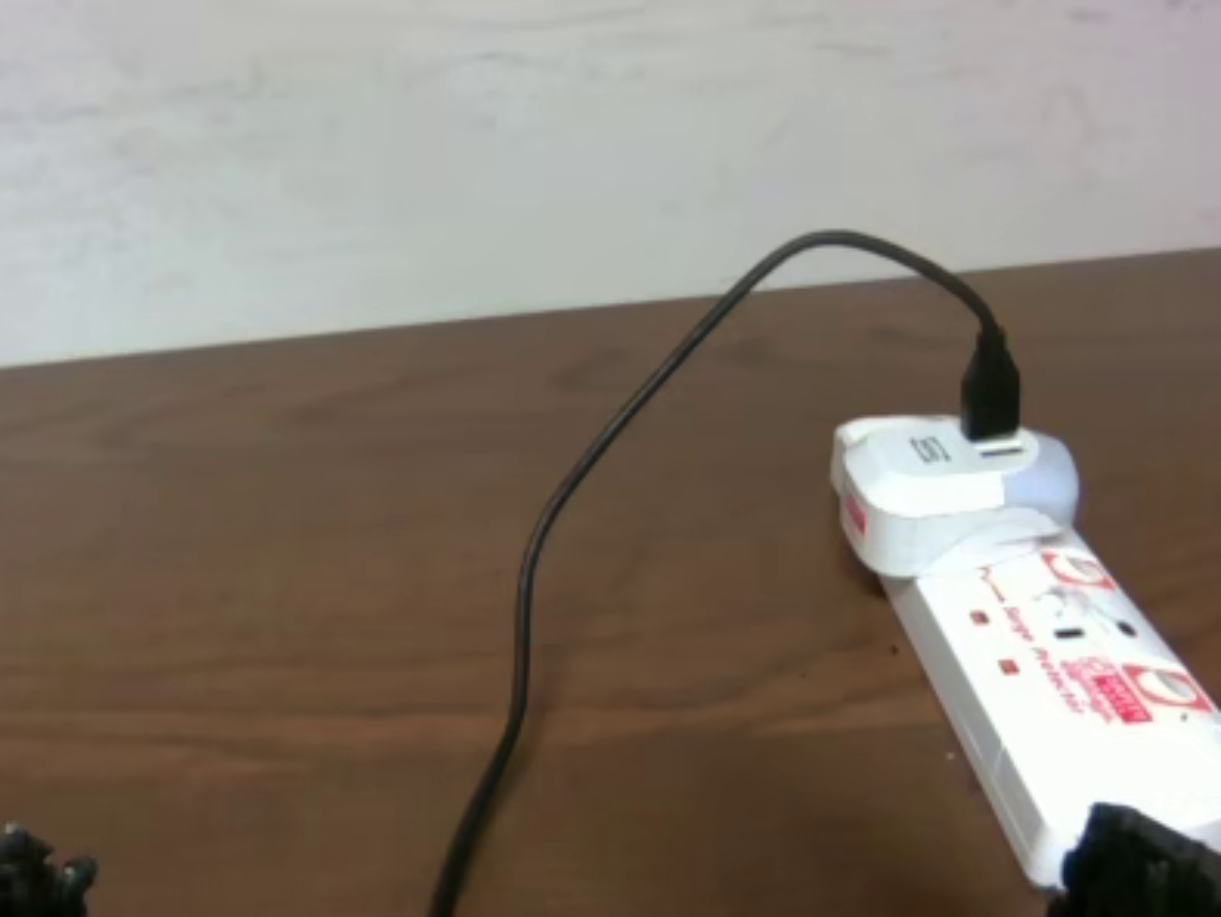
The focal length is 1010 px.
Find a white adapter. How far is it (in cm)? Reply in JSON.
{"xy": [1092, 726], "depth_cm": 26.5}
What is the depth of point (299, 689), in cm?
35.1
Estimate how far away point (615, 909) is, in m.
0.266
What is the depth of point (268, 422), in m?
0.521
